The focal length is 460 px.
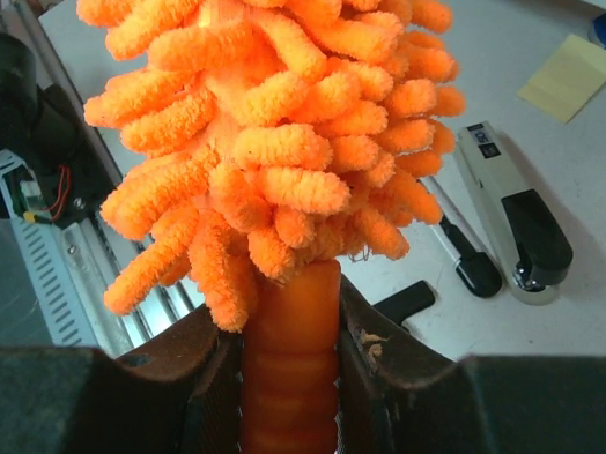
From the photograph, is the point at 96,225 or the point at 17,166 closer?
the point at 96,225

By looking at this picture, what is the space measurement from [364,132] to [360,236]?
0.082 feet

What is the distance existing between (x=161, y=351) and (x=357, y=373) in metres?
0.034

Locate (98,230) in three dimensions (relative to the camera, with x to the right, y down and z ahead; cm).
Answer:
(-21.4, 0.4, 47.6)

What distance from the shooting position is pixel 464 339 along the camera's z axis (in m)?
0.351

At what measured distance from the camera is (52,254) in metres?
0.468

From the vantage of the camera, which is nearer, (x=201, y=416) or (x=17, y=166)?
(x=201, y=416)

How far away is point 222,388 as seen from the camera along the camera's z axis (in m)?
0.080

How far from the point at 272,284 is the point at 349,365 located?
2.6 cm

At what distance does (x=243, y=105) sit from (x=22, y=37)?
69.9cm

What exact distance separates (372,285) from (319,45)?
0.307 metres

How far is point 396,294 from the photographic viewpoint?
1.216ft

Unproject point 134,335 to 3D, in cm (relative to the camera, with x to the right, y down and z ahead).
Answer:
(-15.3, 9.9, 41.4)

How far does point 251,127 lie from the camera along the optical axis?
3.45 inches

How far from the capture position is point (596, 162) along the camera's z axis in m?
0.380

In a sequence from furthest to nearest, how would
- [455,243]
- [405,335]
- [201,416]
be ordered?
[455,243] → [405,335] → [201,416]

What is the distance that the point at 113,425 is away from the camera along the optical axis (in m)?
0.042

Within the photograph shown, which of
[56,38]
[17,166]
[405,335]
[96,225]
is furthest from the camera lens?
[56,38]

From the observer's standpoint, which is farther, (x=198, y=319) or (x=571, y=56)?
(x=571, y=56)

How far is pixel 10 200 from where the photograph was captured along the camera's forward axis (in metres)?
0.511

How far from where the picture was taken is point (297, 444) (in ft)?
0.323

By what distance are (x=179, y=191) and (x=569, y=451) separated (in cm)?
7.9

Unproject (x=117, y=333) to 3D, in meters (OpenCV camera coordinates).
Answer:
(-0.171, 0.098, 0.418)
